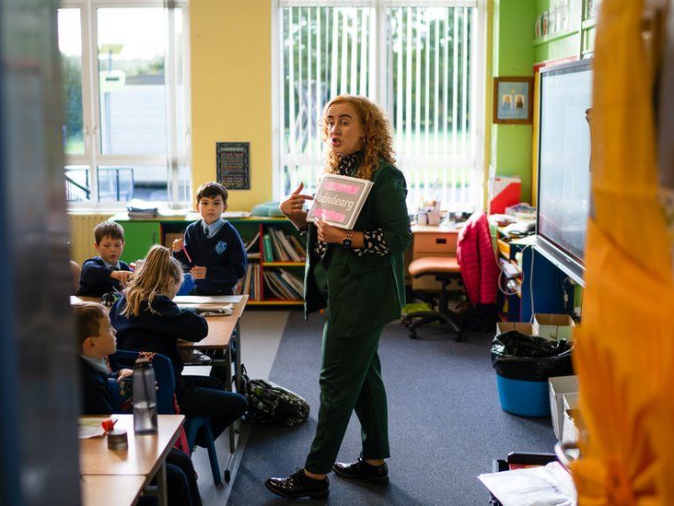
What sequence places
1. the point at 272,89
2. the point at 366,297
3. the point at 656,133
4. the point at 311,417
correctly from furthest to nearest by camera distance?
1. the point at 272,89
2. the point at 311,417
3. the point at 366,297
4. the point at 656,133

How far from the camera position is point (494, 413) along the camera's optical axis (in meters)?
4.73

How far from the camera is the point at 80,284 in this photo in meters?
4.59

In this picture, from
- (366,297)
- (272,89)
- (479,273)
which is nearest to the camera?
(366,297)

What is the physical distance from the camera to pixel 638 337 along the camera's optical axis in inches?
30.4

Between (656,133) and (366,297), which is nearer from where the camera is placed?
(656,133)

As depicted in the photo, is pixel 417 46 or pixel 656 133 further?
pixel 417 46

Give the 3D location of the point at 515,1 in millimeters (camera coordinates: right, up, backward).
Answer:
(1426, 2012, -6988)

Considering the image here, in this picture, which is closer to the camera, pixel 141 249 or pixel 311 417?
pixel 311 417

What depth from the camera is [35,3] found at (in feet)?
2.55

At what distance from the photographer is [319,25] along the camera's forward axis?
24.4 feet

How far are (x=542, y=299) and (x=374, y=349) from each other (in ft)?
7.13

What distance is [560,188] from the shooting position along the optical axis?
449 centimetres

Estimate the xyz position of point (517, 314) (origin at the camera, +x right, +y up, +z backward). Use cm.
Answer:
(125, -43, -605)

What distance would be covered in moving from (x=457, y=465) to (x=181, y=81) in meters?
4.68

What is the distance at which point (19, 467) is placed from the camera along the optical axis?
0.76 meters

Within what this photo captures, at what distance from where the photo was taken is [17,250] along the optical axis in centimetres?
75

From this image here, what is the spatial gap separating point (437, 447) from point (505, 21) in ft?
13.3

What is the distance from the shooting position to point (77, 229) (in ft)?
24.9

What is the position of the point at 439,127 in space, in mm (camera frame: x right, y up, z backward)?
(886, 1080, -7542)

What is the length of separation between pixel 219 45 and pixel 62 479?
22.3ft

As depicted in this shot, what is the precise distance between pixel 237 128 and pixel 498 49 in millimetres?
2261

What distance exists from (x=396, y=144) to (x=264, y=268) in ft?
5.14
